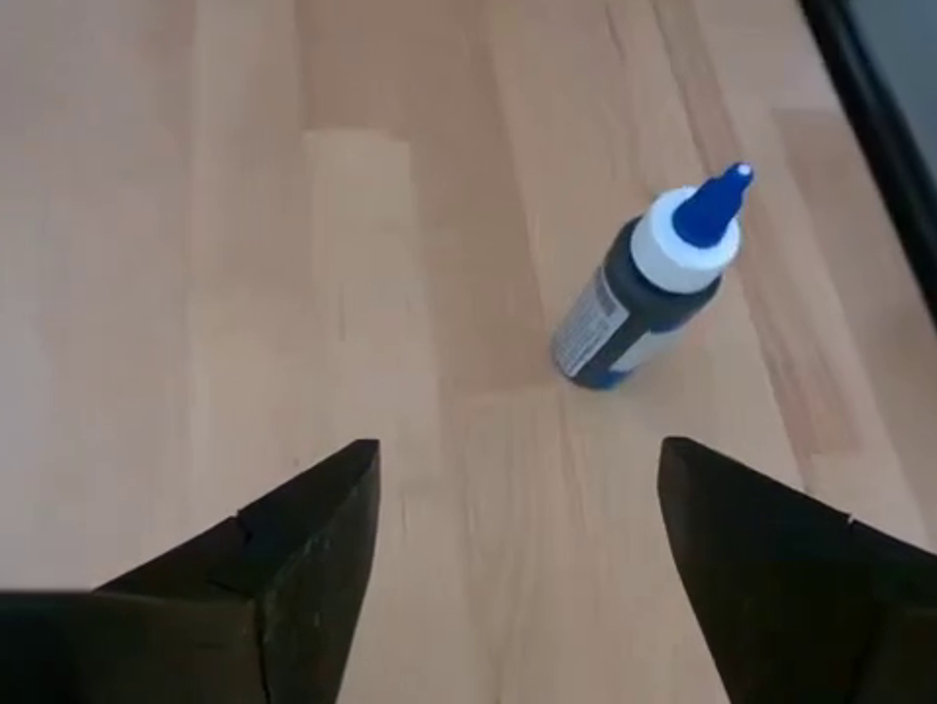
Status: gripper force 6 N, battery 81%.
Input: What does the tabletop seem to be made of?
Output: Light-coloured wood
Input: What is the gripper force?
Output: 6 N
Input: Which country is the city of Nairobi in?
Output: Kenya
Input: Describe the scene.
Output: A dark bottle with a white cap and a blue pointed tip stands on a light wooden surface. Two dark gripper fingers reach in from the bottom corners, and a black edge runs along the upper right.
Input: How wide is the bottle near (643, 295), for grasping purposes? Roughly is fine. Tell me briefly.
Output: Edge to edge, the bottle near (643, 295) spans 3 cm.
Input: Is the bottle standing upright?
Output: Yes, it is standing upright on the surface.
